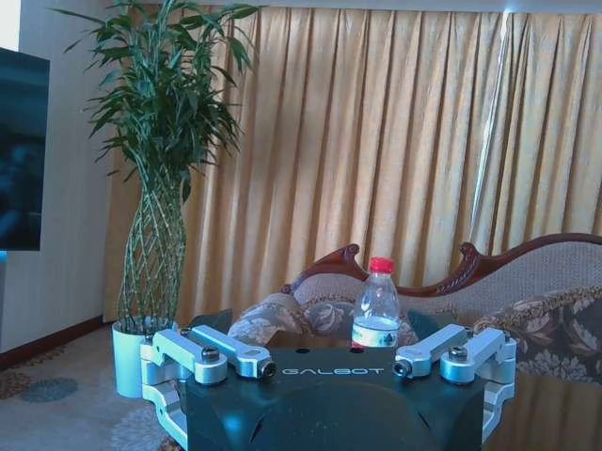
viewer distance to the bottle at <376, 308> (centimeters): 50
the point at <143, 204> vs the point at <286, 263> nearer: point at <143, 204>
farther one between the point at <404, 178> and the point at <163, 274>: point at <404, 178>
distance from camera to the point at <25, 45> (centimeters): 195
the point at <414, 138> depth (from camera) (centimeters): 237
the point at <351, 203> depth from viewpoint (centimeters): 247
